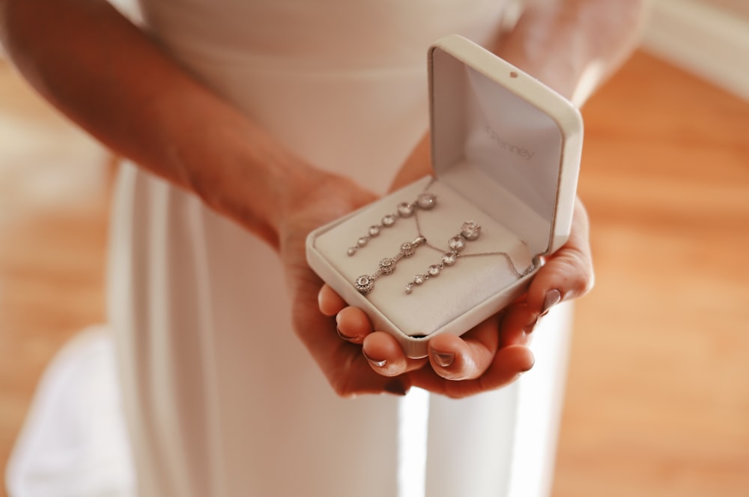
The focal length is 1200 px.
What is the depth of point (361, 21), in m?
0.571
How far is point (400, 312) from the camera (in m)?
0.475
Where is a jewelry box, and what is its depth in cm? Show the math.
Location: (470, 193)
Edge pixels: (380, 330), (540, 82)
Size in the image = sqrt((540 - 380)^2 + (330 - 82)^2) = 295 px
Actual size ≈ 12.2 cm
Distance = focal length * actual size / size in the image = 1200 * 12.2 / 295 = 49.6 cm
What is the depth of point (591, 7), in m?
0.585
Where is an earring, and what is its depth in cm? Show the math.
Location: (393, 217)
Edge pixels: (346, 250), (434, 194)
Size in the image = sqrt((434 - 346)^2 + (250 - 194)^2) = 104 px
Actual size ≈ 4.5 cm
Distance = focal length * actual size / size in the image = 1200 * 4.5 / 104 = 51.9 cm
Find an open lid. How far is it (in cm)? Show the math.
Location: (504, 141)
Edge pixels: (441, 39), (565, 241)
Size in the image = sqrt((565 - 441)^2 + (241 - 39)^2) = 237 px
Actual size ≈ 9.8 cm
Distance = focal length * actual size / size in the image = 1200 * 9.8 / 237 = 49.6 cm
